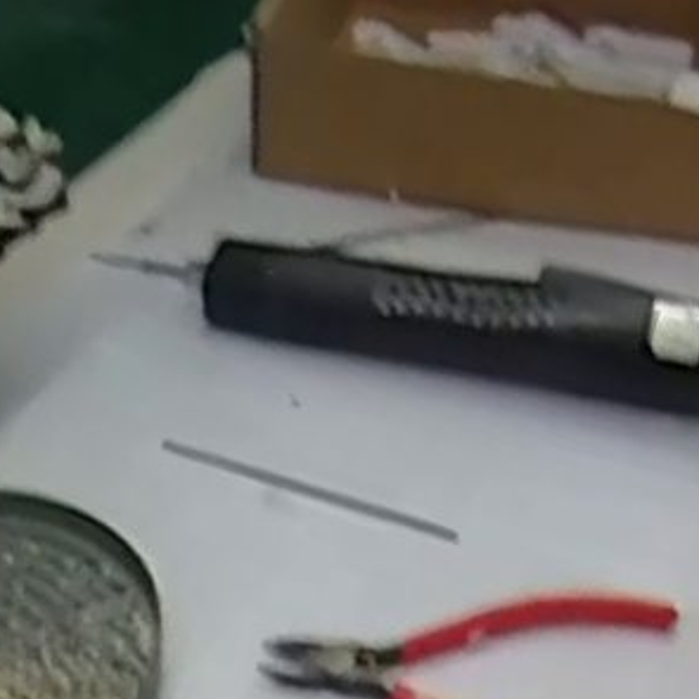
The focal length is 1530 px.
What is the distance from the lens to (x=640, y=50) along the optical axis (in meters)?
0.752

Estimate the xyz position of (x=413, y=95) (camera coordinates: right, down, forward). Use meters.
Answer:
(0.025, -0.100, 0.602)

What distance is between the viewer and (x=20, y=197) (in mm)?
458

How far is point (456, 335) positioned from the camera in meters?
0.537

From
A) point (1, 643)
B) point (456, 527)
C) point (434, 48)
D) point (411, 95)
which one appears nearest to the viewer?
point (1, 643)

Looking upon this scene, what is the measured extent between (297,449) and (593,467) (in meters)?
0.104

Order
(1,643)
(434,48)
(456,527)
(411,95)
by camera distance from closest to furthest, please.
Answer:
(1,643), (456,527), (411,95), (434,48)

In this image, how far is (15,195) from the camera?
460mm

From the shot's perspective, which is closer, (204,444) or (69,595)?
(69,595)

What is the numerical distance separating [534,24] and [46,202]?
37.0 centimetres

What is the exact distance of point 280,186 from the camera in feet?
2.124

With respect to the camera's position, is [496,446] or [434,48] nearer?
[496,446]

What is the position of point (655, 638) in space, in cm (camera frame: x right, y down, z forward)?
(9.2, 8.7, 45.5)

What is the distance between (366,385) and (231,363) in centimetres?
4.9

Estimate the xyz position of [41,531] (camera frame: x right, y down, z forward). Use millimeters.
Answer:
(-91, 54, 458)

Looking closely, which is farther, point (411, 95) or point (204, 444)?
point (411, 95)

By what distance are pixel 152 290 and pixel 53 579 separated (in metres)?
0.145

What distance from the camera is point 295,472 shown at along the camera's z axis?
0.505 metres

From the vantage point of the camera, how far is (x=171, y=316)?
22.07 inches

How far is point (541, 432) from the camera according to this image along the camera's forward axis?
53.8 centimetres

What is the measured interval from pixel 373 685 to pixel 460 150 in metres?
0.262

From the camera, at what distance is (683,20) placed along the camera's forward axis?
84.8 cm

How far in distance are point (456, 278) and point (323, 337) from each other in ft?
0.172
